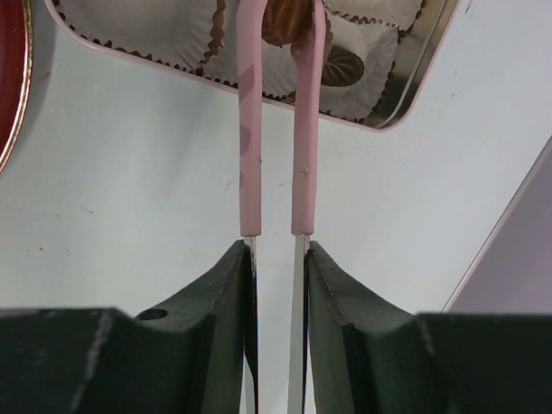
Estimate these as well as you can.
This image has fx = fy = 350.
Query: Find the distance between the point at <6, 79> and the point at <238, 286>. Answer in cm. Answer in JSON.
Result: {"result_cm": 16.6}
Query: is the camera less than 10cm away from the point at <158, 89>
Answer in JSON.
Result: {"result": false}
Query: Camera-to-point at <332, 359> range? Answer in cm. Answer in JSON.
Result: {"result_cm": 6.6}
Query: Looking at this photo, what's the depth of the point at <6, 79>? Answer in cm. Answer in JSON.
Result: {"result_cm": 17.4}
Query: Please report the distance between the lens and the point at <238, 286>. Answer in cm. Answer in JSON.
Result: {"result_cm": 10.1}
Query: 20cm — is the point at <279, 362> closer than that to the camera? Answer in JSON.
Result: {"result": false}
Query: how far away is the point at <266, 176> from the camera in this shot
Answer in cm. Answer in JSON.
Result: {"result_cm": 25.2}
